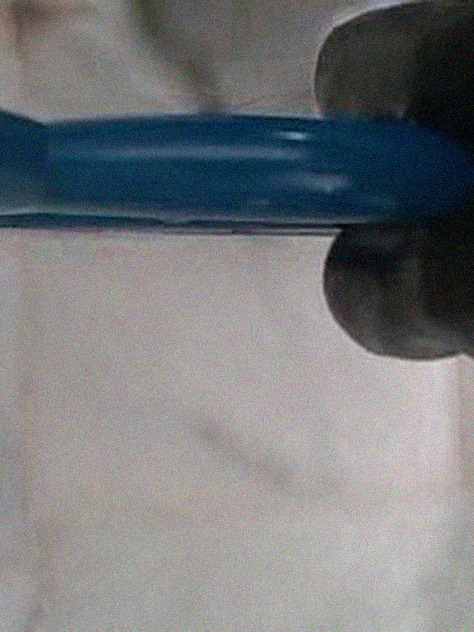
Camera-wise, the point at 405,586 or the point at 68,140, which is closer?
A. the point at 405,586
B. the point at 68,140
B
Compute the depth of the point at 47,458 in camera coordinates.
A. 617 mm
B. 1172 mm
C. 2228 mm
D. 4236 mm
A
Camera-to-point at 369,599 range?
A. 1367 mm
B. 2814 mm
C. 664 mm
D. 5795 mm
C
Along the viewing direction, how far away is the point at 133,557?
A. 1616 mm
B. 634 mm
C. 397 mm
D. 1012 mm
B
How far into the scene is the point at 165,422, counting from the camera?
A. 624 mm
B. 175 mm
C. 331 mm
A
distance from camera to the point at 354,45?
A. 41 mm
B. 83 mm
B
